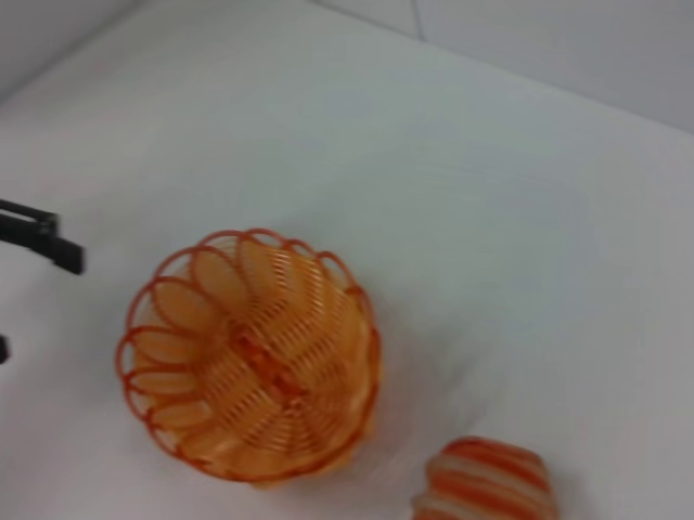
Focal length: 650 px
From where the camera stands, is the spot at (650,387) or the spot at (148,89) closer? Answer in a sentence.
The spot at (650,387) is closer to the camera.
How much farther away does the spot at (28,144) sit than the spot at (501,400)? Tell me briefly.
by 32.1cm
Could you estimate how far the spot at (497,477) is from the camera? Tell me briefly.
Maybe 28.5cm.
